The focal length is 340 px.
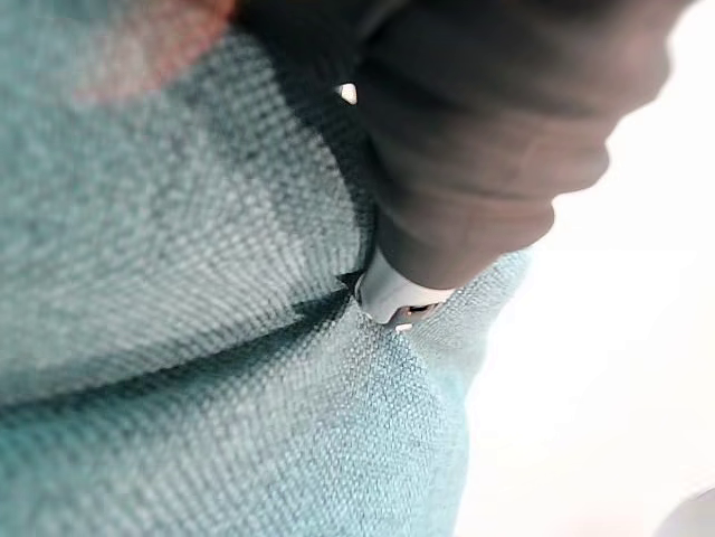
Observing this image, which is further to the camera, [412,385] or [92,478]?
[412,385]

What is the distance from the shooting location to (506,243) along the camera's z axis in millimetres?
73

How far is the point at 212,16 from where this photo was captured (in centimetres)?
5.7

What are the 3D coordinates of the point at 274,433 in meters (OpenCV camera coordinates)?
(-0.023, 0.039, 0.084)

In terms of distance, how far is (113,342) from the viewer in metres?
0.07

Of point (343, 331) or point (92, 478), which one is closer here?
point (92, 478)

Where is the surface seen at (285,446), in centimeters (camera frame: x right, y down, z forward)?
(-2.1, 4.4, 8.7)

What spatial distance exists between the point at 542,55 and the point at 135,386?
0.301ft

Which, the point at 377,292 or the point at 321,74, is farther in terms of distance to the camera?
the point at 377,292

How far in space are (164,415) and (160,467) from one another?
0.40 inches

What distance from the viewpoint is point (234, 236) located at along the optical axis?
6.8 centimetres

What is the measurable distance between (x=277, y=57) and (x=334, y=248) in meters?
0.04

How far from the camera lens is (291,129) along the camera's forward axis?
0.07m

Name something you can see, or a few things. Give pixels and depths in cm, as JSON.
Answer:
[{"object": "blue weave", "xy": [201, 337], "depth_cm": 7.6}]

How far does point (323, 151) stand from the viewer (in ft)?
0.24

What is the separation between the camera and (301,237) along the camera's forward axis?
0.255ft

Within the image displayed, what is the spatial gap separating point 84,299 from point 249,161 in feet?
0.13

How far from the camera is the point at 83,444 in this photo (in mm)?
62
